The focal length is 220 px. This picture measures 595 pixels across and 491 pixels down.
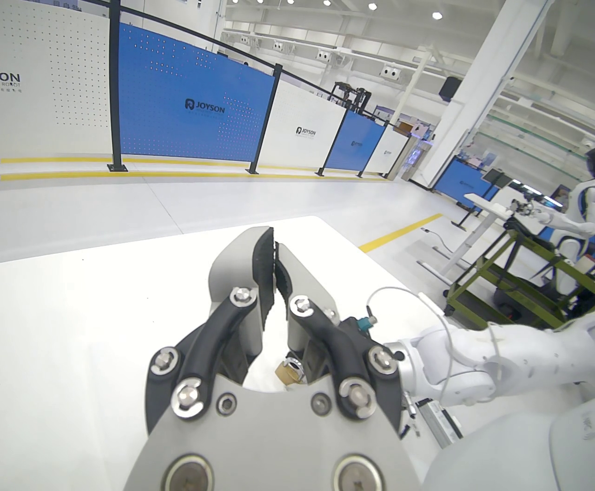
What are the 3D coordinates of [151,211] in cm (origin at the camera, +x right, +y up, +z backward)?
(-92.8, 26.4, -155.9)

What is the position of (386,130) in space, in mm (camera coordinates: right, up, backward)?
(1977, 2235, -4118)

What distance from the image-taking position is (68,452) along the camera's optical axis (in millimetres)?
218

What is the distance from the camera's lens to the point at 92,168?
5.509 ft

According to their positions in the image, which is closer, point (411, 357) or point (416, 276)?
point (411, 357)

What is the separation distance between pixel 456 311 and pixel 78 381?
233.0cm

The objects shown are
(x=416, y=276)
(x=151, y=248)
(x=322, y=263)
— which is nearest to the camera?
(x=151, y=248)

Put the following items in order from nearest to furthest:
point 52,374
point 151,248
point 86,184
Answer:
point 52,374
point 151,248
point 86,184

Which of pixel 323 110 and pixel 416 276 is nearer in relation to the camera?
pixel 416 276

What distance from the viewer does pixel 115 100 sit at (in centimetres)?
156.6

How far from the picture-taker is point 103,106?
153.7 cm

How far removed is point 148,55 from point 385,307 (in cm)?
221.5

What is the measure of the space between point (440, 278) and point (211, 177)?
8.191 ft

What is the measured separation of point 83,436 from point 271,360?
270 mm

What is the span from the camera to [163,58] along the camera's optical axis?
1.590 m

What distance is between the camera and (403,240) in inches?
105.02

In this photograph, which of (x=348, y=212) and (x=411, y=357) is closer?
(x=411, y=357)

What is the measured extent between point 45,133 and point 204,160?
53.04 inches

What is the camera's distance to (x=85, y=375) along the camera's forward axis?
284mm

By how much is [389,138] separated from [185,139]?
13.110 feet

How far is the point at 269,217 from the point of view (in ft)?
6.727

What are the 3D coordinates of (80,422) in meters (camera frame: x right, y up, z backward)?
(-0.246, -0.213, -0.245)

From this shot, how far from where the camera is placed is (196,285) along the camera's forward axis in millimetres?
462
